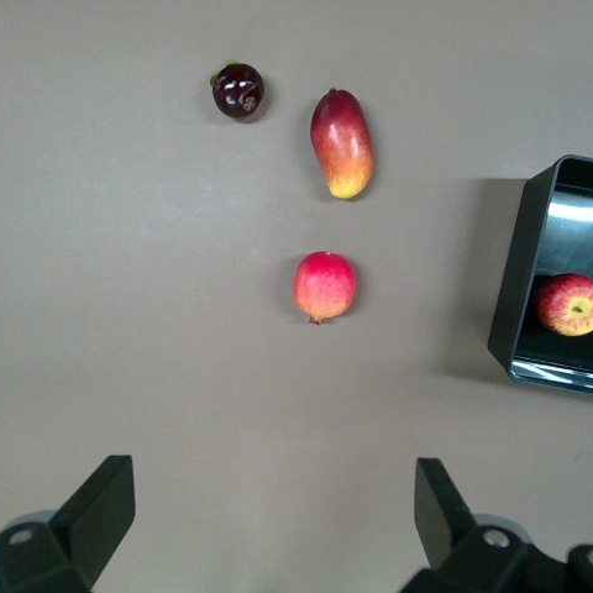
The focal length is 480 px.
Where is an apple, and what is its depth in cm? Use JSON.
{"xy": [570, 303], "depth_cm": 52.6}
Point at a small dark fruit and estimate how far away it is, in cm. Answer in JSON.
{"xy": [239, 87], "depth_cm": 54.5}
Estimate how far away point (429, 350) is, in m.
0.615
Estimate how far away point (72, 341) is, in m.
0.643
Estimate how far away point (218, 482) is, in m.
0.656
